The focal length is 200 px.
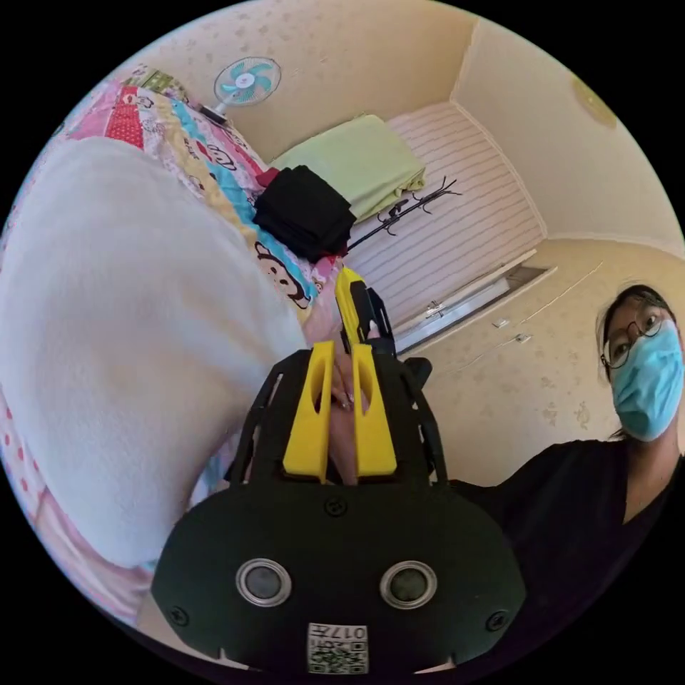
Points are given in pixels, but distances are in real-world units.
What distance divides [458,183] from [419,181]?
529 millimetres

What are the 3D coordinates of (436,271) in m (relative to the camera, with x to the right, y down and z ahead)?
(1.123, -0.948, 2.207)

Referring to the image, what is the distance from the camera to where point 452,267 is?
213.0 cm

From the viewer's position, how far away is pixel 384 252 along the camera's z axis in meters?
2.279

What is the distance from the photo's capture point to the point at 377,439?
0.071 metres

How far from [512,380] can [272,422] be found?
3.257ft

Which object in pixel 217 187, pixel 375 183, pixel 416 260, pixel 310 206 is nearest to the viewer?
pixel 217 187

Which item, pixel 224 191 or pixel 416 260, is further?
pixel 416 260

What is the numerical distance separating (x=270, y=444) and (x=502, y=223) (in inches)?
119.49

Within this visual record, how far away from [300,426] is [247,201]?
2.259 ft

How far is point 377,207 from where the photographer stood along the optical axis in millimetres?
1862

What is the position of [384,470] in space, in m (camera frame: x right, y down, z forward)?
(0.014, 0.041, 0.061)

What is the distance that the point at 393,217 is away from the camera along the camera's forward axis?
1755 mm

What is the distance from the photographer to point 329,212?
56.9 cm

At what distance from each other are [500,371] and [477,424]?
12.72 inches

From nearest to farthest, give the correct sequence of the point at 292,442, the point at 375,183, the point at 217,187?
1. the point at 292,442
2. the point at 217,187
3. the point at 375,183

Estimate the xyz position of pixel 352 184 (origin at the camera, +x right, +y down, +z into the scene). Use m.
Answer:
(0.077, -1.631, 1.603)

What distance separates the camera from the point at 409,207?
5.597ft

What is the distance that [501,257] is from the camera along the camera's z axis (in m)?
1.903

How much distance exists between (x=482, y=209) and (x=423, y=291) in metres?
1.338

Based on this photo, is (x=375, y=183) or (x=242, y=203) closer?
(x=242, y=203)

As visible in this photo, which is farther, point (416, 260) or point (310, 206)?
point (416, 260)

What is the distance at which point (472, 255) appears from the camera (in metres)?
2.011
